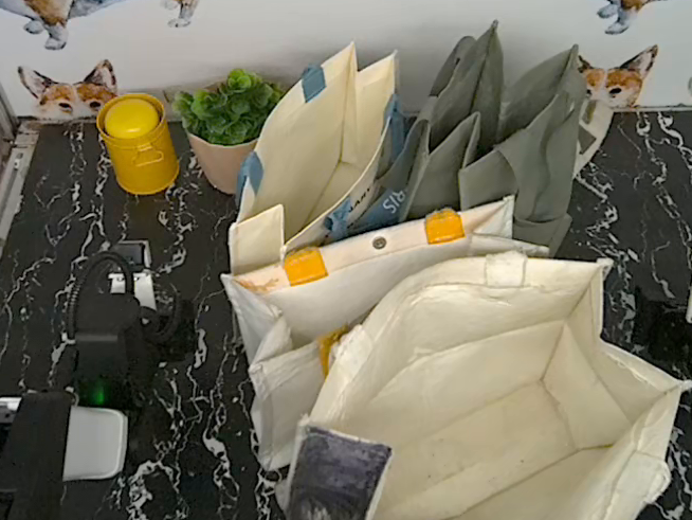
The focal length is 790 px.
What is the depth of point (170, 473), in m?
0.886
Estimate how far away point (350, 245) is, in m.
0.813
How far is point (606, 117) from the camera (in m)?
1.245
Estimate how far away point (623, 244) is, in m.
1.083
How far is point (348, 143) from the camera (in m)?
1.129
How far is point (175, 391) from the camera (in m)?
0.952
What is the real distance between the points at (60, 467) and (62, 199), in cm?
68.1
